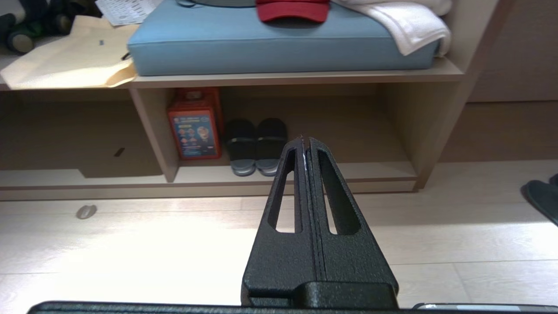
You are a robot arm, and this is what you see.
- How far into the scene is the spot at (493, 16), counting from the camera?
- 58.6 cm
- Find the distance between the spot at (136, 226) and the camera.
- 87.4 cm
- Calculate the distance from the spot at (349, 174) to the spot at (61, 223).
- 92.3 cm
- What depth does the camera see the spot at (349, 174) at?
- 91.7 cm
- How much distance separates the camera from the spot at (268, 152)?
- 95.2 cm
- quick check: the spot at (30, 109) or the spot at (61, 223) closer to cam?
- the spot at (61, 223)
- Say the depth of the spot at (538, 15).
- 107.6 cm
